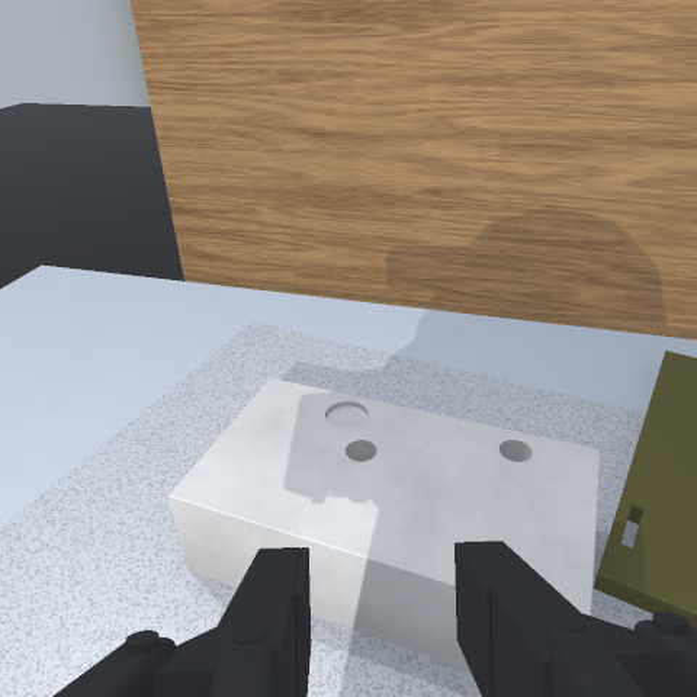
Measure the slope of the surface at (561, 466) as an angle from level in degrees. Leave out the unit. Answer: 0
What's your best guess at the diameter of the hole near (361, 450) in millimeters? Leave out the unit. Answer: 15
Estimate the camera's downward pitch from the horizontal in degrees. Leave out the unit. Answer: 32
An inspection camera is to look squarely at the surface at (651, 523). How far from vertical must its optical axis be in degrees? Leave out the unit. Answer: 0
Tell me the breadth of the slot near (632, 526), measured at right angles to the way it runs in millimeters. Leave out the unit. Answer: 6
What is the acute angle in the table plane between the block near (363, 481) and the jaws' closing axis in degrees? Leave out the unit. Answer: 24
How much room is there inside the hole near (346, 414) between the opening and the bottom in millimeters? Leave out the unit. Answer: 3
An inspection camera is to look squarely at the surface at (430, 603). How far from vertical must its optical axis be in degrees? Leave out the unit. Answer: 90
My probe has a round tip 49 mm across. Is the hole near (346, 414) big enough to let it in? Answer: No.
